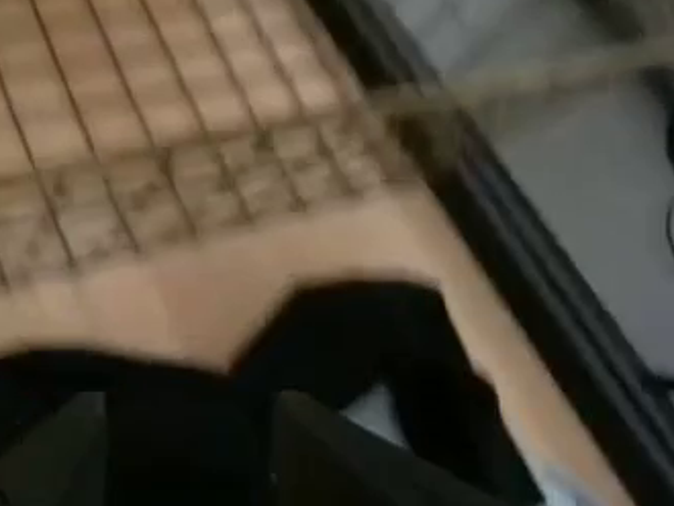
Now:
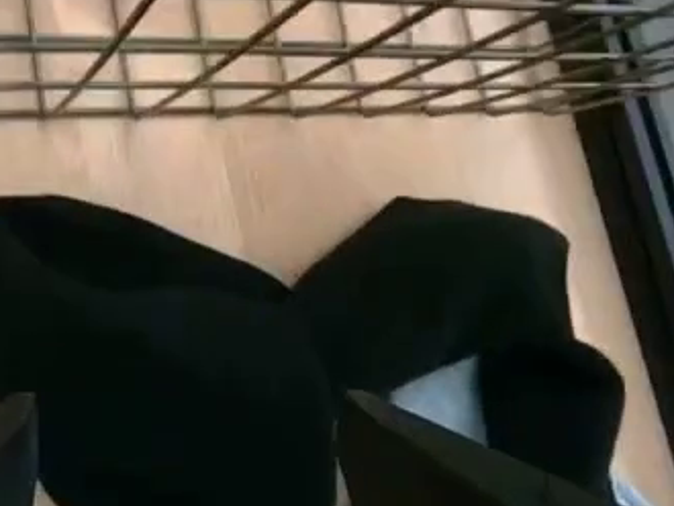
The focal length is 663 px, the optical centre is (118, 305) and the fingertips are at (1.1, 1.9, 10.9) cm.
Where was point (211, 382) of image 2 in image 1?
[176, 460]
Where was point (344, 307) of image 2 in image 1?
[269, 377]
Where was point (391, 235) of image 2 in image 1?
[297, 318]
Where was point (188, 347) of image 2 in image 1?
[153, 437]
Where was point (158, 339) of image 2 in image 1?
[128, 435]
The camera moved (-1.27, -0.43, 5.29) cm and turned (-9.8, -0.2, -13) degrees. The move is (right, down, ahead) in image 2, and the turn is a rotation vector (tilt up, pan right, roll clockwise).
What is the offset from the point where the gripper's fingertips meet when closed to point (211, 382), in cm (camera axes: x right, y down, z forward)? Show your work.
Same point in image 1: (176, 460)
Lens distortion: small
Without the rotation = (176, 460) rotated by (9.8, 0.2, 13) degrees = (154, 354)
Parallax in x = 154 - 211 = -57 px
Pixels from centre = 154 - 118 = 36 px
Depth = (focal length * move right - pixels from centre * move ahead) / parallax = (663 * (-1.27) - 36 * 5.29) / (-57) = (-842.01 - 190.44) / (-57) = -1032.45 / (-57) = 18.1 cm
Right of the camera = (x - centre x) * depth / focal length = (211 - 118) * 18.1 / 663 = 2.5 cm
Down from the camera = (y - centre y) * depth / focal length = (382 - 305) * 18.1 / 663 = 2.1 cm
From the fingertips = (right, down, depth) - fingertips = (2.5, 2.1, 18.1) - (1.1, 1.9, 10.9) = (1.4, 0.2, 7.2) cm
Between the fingers? no
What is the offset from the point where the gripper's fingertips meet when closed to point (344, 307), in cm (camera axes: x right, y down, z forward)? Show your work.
Same point in image 1: (269, 377)
Lens distortion: small
Without the rotation = (269, 377) rotated by (9.8, 0.2, 13) degrees = (263, 296)
Parallax in x = 263 - 344 = -81 px
Pixels from centre = 263 - 118 = 145 px
Depth = (focal length * move right - pixels from centre * move ahead) / parallax = (663 * (-1.27) - 145 * 5.29) / (-81) = (-842.01 - 767.05) / (-81) = -1609.06 / (-81) = 19.9 cm
Right of the camera = (x - centre x) * depth / focal length = (344 - 118) * 19.9 / 663 = 6.8 cm
Down from the camera = (y - centre y) * depth / focal length = (307 - 305) * 19.9 / 663 = 0.1 cm
From the fingertips = (right, down, depth) - fingertips = (6.8, 0.1, 19.9) - (1.1, 1.9, 10.9) = (5.7, -1.8, 9.0) cm
Between the fingers? no
